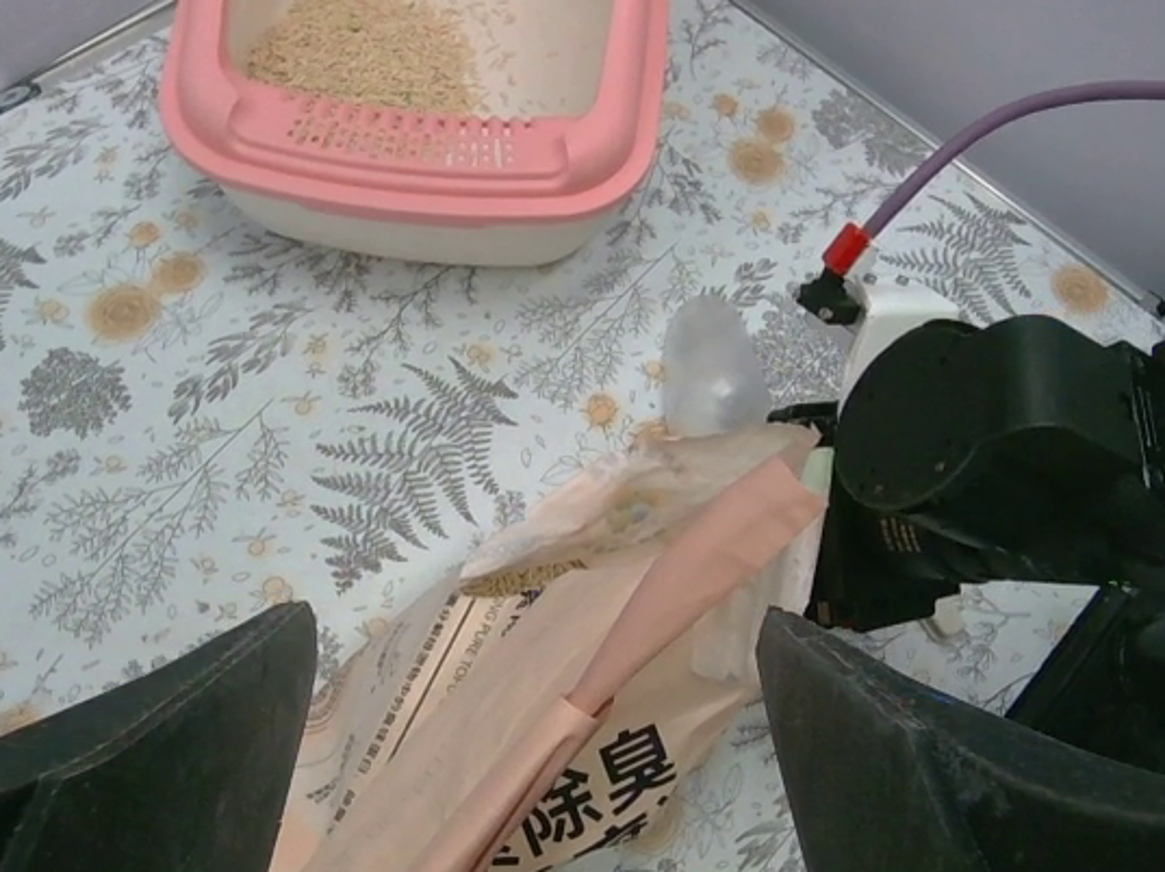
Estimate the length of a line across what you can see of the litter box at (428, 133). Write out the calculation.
Real size ≈ 26.7 cm
Endpoints: (168, 133), (656, 133)
Apparent size = 656 − 168 = 488 px
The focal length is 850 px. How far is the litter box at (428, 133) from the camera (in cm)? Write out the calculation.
Distance = focal length × real size / apparent size = 850 × 26.7 / 488 = 46.5 cm
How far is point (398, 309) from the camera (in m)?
0.521
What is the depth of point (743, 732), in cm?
44.4
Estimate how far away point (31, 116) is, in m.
0.552
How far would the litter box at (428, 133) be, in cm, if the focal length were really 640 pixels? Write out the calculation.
Distance = focal length × real size / apparent size = 640 × 26.7 / 488 = 35.0 cm
